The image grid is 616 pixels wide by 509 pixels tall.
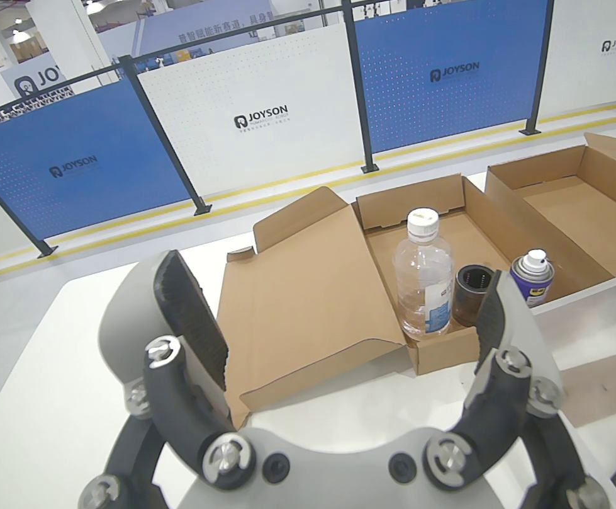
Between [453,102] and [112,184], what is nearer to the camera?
[453,102]

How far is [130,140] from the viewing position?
229.2 cm

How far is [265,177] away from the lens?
8.419 feet

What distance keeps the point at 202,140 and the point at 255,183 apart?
51.4cm

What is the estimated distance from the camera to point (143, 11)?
3097 mm

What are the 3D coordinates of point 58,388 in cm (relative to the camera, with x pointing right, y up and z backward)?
(-38.7, -20.7, -47.8)

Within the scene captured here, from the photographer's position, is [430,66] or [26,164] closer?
[430,66]

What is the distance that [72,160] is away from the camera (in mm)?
2346

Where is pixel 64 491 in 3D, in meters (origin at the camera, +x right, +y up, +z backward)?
(-0.293, -0.282, -0.354)

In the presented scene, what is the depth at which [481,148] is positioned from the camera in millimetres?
2297

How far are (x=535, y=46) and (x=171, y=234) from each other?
310.3 centimetres

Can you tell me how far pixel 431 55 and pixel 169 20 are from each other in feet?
7.613

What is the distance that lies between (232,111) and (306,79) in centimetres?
58.1

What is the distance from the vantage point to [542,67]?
2.076 meters

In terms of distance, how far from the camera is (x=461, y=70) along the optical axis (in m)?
2.108

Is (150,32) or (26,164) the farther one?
(150,32)

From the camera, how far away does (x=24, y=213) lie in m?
2.589
